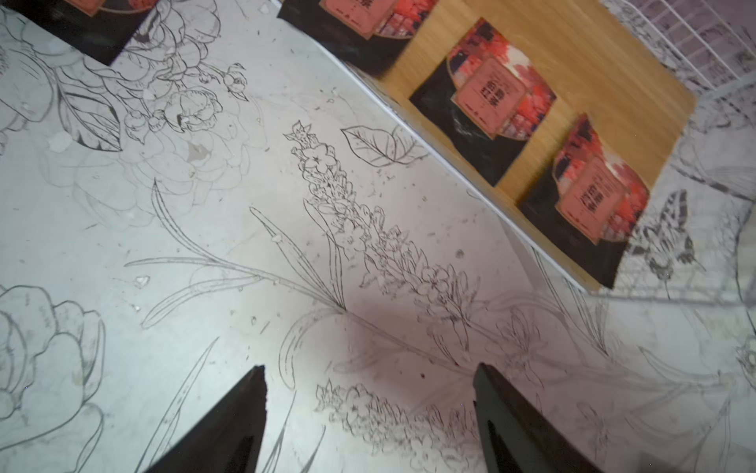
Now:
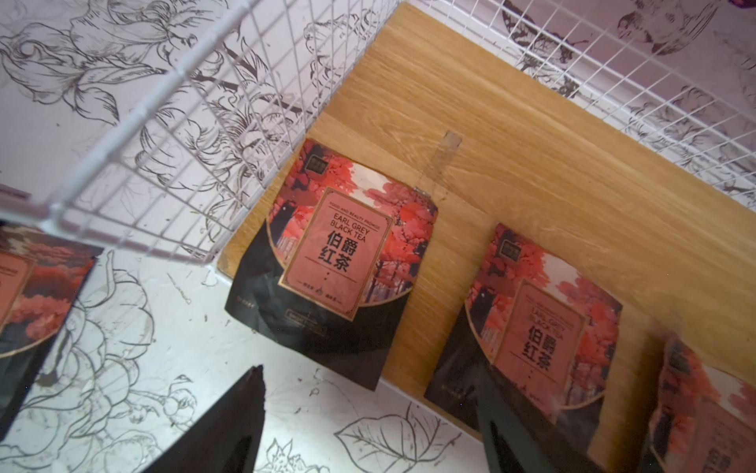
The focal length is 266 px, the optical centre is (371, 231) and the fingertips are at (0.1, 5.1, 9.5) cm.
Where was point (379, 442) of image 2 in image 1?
[371, 143]
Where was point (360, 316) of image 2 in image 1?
[373, 39]
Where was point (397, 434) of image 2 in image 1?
[384, 142]
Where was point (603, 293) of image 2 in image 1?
[544, 82]
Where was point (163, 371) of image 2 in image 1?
[225, 56]
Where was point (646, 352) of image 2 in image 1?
[565, 129]
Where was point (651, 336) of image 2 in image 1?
[571, 121]
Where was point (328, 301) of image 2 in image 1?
[352, 24]
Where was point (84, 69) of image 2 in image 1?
out of view
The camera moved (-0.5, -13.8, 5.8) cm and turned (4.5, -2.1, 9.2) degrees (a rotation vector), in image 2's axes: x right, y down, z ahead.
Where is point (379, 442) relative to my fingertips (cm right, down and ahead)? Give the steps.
Same point in image 1: (371, 143)
Lens distortion: small, but non-square pixels can throw off triangulation
Estimated depth ≈ 13.0 cm
Right of the camera ≈ 0.4 cm
Down from the camera ≈ 9.6 cm
Offset = (right, down, depth) - fingertips = (0.4, 9.6, 13.0) - (0.1, 5.1, 9.5) = (0.3, 4.5, 3.5) cm
Between the fingers? no
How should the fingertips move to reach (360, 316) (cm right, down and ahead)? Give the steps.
Same point in image 1: (373, 39)
Lens distortion: small, but non-square pixels can throw off triangulation
Estimated depth ≈ 12.4 cm
Right of the camera ≈ -0.5 cm
Down from the camera ≈ 3.7 cm
Offset = (right, down, depth) - fingertips = (-0.5, 3.7, 12.4) - (0.1, 5.1, 9.5) = (-0.6, -1.4, 2.9) cm
Between the fingers? no
